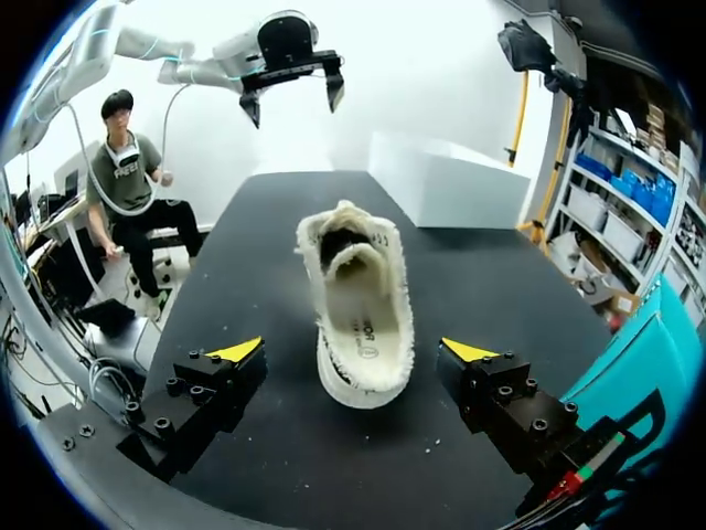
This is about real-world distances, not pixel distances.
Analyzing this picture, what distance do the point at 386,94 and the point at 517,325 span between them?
4.922ft

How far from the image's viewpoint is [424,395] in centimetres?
17.2

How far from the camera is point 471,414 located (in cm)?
6.6

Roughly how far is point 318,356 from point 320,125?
144.9 centimetres

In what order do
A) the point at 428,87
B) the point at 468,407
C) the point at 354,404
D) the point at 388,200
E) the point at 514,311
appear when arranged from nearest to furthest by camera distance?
the point at 468,407 < the point at 354,404 < the point at 514,311 < the point at 388,200 < the point at 428,87

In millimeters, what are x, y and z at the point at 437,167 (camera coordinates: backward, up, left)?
(-360, 162, -142)

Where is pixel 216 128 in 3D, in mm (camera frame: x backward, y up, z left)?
(-1122, 852, 881)

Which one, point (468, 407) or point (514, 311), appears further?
point (514, 311)

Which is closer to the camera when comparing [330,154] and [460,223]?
[460,223]

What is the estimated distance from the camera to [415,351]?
0.212 meters

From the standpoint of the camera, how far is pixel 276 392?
0.167 metres

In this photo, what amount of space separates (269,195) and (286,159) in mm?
1033

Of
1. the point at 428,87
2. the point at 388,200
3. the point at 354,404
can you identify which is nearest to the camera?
the point at 354,404

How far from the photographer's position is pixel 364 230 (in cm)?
24.5

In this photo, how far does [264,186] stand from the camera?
0.567 meters

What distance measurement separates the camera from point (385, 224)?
0.205 metres

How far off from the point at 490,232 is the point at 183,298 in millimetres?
569

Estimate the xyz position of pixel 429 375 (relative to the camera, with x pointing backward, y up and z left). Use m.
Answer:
(-0.189, -0.105, -0.069)

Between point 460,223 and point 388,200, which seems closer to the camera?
point 460,223

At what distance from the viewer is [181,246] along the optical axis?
1.560m

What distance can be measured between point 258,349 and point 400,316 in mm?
117

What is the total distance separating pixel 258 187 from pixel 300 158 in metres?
0.957

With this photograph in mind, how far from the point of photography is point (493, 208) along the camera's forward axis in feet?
1.421
